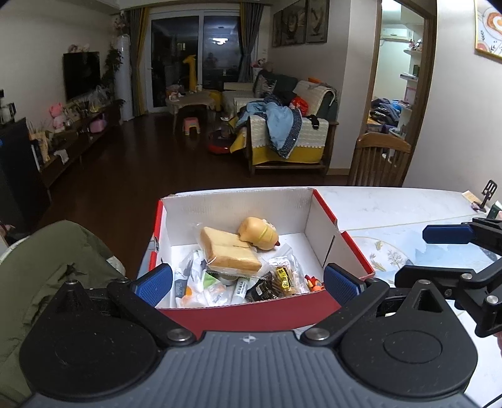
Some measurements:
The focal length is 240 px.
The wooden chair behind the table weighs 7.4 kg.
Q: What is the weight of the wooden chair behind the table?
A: 7.4 kg
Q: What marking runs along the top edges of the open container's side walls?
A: A red border
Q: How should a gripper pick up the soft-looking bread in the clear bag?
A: Gently, without squeezing hard
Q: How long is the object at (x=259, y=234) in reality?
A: approx. 77 mm
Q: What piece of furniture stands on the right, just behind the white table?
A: It is a brown wooden chair.
